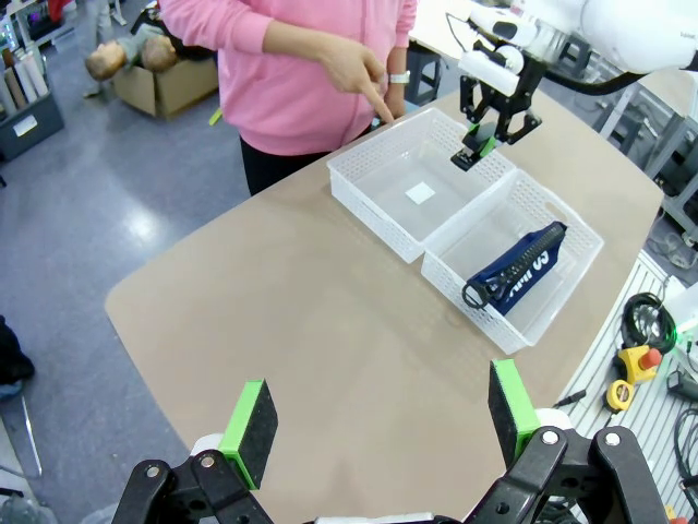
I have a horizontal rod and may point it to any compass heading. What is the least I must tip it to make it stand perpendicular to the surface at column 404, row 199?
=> Approximately 89 deg.
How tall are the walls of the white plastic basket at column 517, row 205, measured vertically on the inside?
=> Approximately 71 mm.
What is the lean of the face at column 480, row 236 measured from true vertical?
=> Approximately 89 deg.
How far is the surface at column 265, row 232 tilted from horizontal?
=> Approximately 0 deg.
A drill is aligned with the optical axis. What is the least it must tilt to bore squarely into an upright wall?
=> Approximately 58 deg.
